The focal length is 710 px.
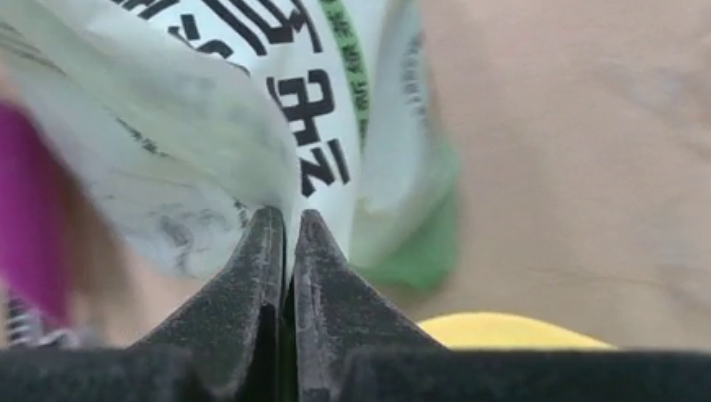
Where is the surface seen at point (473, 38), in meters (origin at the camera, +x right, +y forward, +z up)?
(0.055, 0.340, 0.078)

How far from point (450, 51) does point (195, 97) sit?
20.7cm

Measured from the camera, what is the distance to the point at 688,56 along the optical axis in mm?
334

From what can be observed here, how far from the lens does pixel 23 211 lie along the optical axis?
0.288 meters

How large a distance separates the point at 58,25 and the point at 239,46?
0.045 meters

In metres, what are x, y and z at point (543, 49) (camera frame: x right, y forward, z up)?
(0.088, 0.338, 0.072)

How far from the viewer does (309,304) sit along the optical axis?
9.4cm

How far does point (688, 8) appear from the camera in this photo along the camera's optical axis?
338mm

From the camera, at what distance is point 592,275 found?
320 mm

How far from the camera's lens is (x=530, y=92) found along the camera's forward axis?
335 millimetres

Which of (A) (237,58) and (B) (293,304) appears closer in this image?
(B) (293,304)

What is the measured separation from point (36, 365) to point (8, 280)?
0.268 m

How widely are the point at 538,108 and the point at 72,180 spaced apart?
0.225 m

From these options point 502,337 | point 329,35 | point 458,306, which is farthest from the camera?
point 458,306

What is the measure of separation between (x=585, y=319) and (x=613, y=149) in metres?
0.077

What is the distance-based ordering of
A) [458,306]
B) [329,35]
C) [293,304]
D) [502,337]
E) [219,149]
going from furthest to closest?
[458,306]
[502,337]
[329,35]
[219,149]
[293,304]

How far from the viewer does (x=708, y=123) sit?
12.95 inches

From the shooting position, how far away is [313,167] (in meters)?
0.166

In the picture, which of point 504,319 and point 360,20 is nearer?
point 360,20

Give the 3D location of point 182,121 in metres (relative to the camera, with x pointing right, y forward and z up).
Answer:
(-0.040, 0.159, 0.018)

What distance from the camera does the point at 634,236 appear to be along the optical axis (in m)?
0.322

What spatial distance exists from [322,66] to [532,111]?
0.597 ft

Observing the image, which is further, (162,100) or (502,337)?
(502,337)
